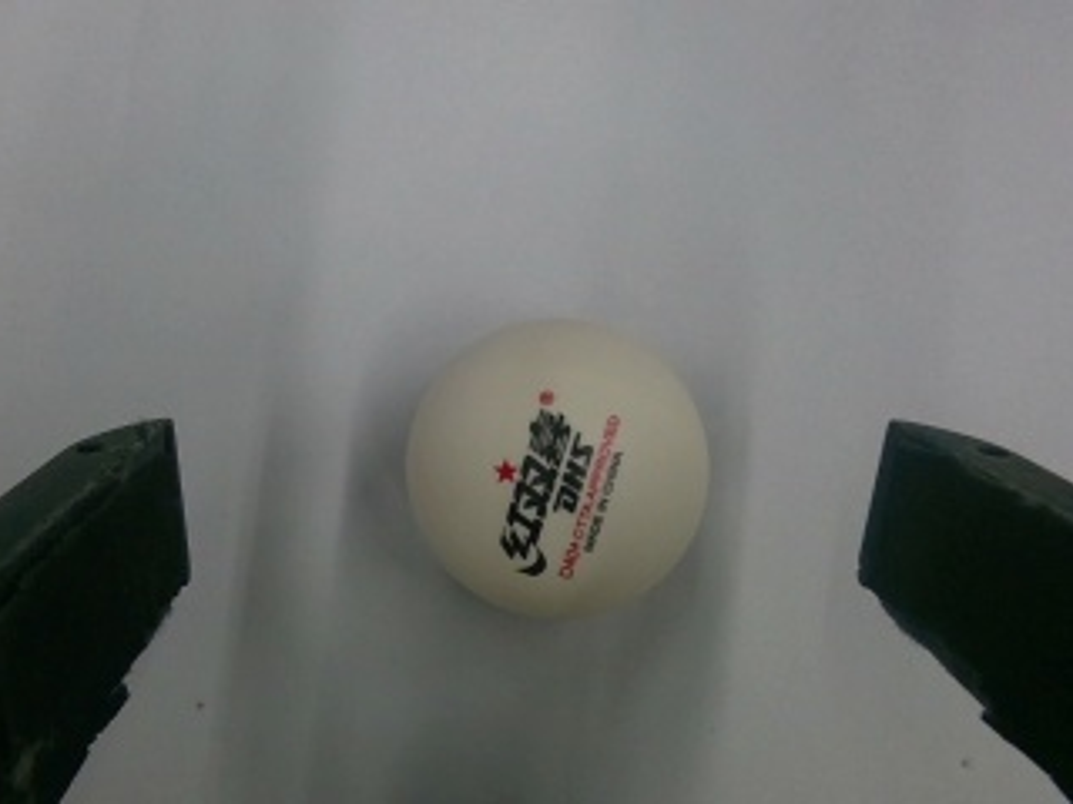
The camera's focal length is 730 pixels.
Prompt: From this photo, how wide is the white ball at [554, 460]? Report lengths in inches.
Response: About 1.6 in.

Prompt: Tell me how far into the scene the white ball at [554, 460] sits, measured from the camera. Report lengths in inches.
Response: About 3.4 in.

